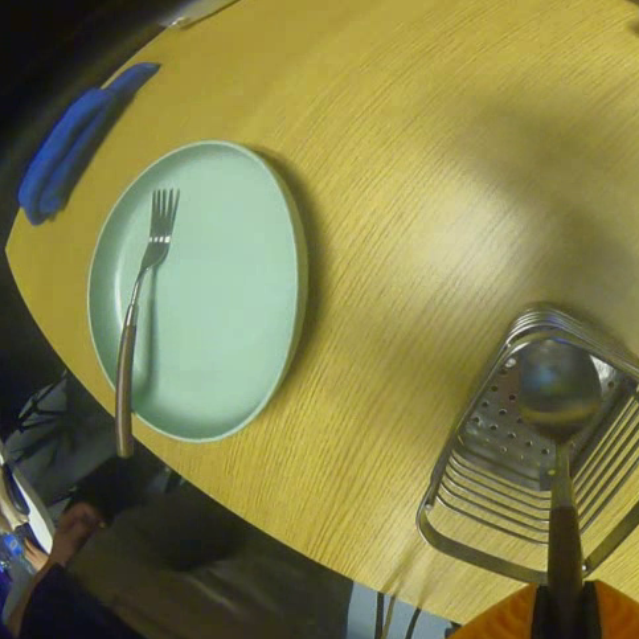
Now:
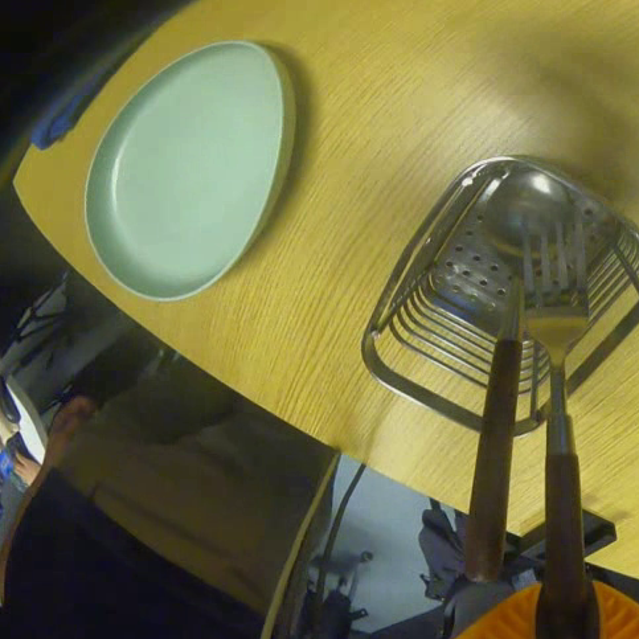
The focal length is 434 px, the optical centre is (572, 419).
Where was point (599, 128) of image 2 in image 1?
[606, 270]
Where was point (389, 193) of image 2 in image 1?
[409, 345]
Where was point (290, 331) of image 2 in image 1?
[317, 477]
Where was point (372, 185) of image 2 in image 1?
[391, 336]
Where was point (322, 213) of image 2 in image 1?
[342, 363]
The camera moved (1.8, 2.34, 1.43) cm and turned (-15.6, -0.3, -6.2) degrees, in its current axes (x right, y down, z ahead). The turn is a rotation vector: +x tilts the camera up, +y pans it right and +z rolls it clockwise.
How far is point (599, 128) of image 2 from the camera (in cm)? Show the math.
Same point in image 1: (606, 270)
Lens distortion: too large to triangulate
Estimated depth ≈ 16.7 cm
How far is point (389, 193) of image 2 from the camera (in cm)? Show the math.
Same point in image 1: (409, 345)
Lens distortion: too large to triangulate
Estimated depth ≈ 18.5 cm
